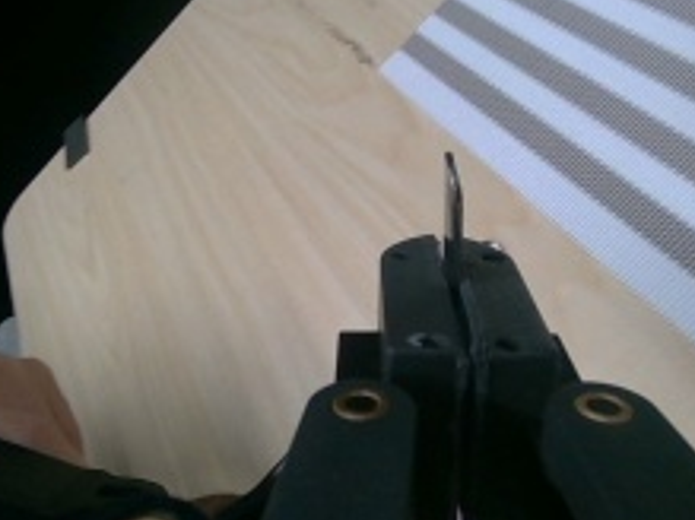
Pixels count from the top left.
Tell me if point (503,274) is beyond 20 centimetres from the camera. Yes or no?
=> No.
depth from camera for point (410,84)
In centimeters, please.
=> Approximately 30.7 centimetres.
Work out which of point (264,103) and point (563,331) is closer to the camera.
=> Point (563,331).
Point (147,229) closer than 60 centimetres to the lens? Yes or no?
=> Yes.
